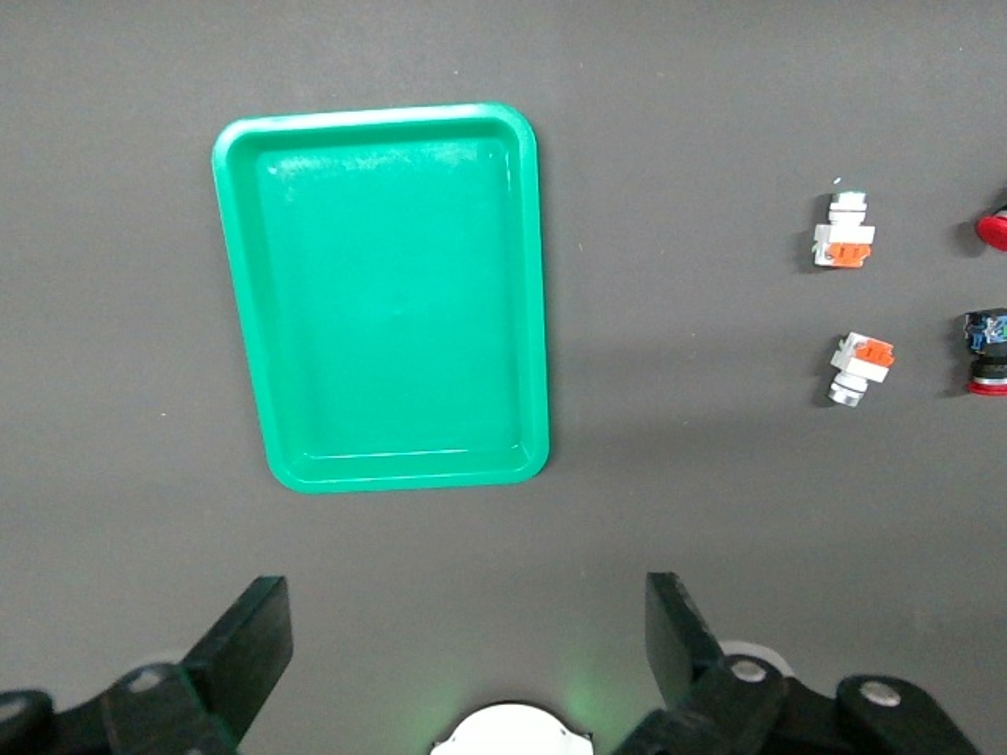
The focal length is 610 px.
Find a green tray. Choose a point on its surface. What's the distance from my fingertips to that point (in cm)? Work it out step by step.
Where the fingertips would meet: at (469, 614), depth ~ 16.4 cm
Green tray: at (383, 235), depth ~ 53.5 cm
Ahead = object depth - fingertip depth = 53.5 - 16.4 = 37.1 cm
Right of the fingertips ~ -10.0 cm
Down from the fingertips ~ -19.3 cm
Straight-line distance = sqrt(ahead**2 + right**2 + down**2) = sqrt(37.1**2 + (-10.0)**2 + (-19.3)**2) = 43.0 cm
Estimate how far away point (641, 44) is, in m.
0.491
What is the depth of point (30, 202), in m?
0.526
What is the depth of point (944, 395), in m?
0.581
